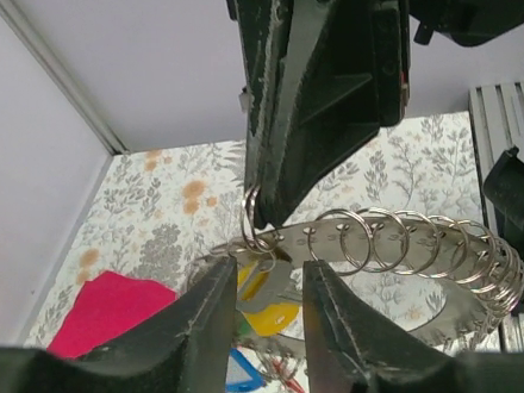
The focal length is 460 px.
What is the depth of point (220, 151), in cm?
88.9
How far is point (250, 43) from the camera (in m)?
0.163
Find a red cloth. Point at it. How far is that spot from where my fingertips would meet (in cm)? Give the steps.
Where the fingertips would meet: pixel (266, 269), depth ≈ 14.9 cm
Red cloth: pixel (112, 303), depth ≈ 71.5 cm
Ahead = object depth − fingertip depth = 71.5 − 14.9 = 56.6 cm
Right of the fingertips ≈ -25.2 cm
Down from the fingertips ≈ 12.4 cm
Distance = √(ahead² + right² + down²) = √(56.6² + (-25.2)² + 12.4²) = 63.2 cm
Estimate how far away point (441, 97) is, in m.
0.808
